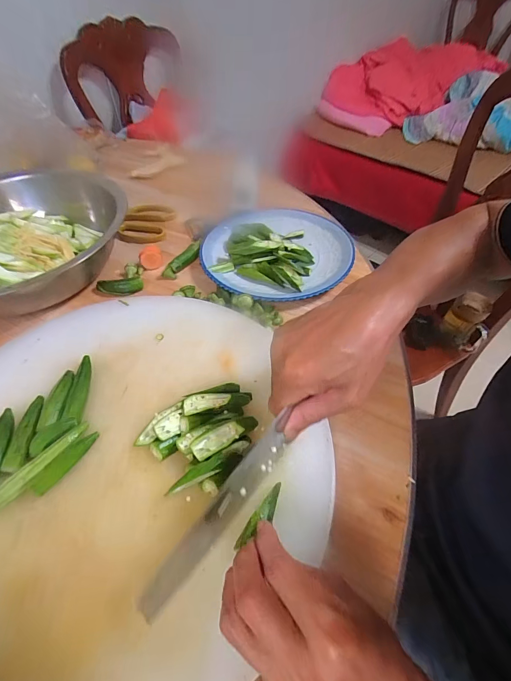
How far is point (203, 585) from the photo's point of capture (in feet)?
0.854

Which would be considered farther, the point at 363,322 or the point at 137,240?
the point at 137,240

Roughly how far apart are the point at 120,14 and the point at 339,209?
1.024m

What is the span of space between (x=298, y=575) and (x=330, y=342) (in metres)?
0.155

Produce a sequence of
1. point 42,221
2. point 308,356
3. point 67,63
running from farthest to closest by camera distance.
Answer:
point 67,63 → point 42,221 → point 308,356

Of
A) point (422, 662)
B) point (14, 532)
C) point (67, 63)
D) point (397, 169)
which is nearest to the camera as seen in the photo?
point (14, 532)

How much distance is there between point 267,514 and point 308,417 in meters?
0.088

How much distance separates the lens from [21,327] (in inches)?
18.69

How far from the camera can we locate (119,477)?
12.50 inches

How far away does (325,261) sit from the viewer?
53.6cm

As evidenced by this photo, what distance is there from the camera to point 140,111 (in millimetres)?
1049

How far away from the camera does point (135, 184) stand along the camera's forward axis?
29.83 inches

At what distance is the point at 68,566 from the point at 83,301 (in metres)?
0.356

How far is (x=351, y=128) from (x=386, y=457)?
1.657 meters

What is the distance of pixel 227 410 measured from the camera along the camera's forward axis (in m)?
0.340

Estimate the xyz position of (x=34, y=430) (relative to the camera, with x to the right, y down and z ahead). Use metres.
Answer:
(-0.215, 0.087, 0.331)

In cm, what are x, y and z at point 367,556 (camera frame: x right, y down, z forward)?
(9.9, 19.1, 30.1)

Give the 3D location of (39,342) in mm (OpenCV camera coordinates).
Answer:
(-264, 3, 417)

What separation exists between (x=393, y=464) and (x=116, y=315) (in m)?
0.371

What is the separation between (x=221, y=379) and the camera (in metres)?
0.383

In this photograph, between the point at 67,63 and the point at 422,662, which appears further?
the point at 67,63

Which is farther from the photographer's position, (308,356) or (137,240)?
(137,240)

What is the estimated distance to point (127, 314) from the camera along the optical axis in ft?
1.452
